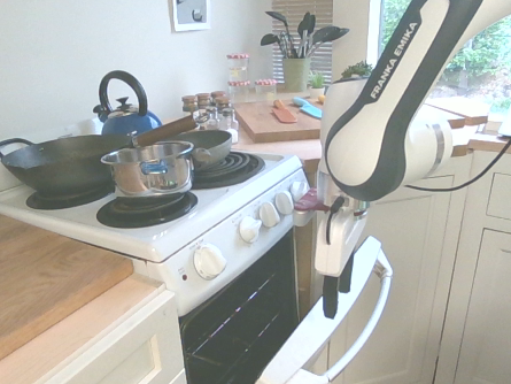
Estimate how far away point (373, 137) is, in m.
0.481
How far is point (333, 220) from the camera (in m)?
0.604
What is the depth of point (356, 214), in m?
0.654
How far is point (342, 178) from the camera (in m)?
0.513
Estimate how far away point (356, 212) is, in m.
0.653
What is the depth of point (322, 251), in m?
0.608
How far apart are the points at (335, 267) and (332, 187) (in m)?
0.111
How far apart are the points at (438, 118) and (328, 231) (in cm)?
19.2
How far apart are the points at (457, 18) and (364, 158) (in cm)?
15.5
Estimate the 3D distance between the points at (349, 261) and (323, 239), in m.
0.165
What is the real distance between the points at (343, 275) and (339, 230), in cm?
18.9
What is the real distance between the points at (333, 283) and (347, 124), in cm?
25.9
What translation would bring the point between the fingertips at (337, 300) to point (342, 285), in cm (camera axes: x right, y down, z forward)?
1.6, -1.8, 3.3
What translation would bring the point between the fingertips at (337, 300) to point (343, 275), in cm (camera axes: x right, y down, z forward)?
1.7, -3.7, 2.6
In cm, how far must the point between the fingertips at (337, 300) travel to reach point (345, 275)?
4.8
